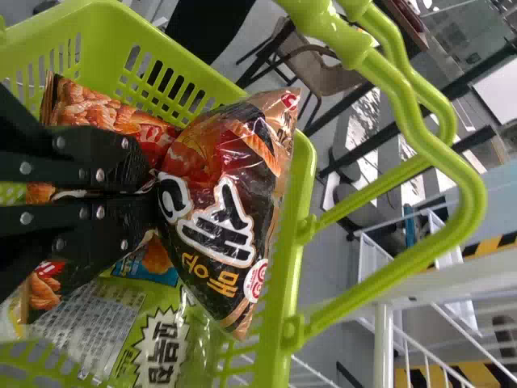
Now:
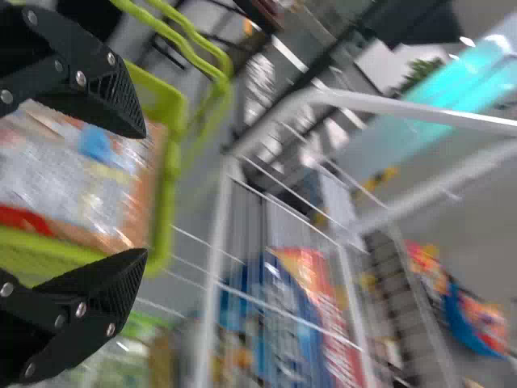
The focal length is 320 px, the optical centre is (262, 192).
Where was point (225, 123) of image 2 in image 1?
[324, 145]
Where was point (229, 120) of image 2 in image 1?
[328, 143]
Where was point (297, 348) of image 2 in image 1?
out of view
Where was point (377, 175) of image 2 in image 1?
[507, 236]
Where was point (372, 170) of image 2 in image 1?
[500, 229]
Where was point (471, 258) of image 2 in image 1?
out of view
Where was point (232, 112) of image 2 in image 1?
[332, 134]
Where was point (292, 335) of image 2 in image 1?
out of view
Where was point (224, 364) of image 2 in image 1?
out of view
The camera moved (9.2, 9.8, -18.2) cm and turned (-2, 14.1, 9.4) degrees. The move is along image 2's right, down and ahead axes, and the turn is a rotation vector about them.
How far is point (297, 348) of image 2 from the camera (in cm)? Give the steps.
In image 1: out of view, so can't triangulate
Depth ≈ 39.6 cm
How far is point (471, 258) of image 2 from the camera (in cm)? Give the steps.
In image 1: out of view, so can't triangulate
Depth ≈ 150.4 cm
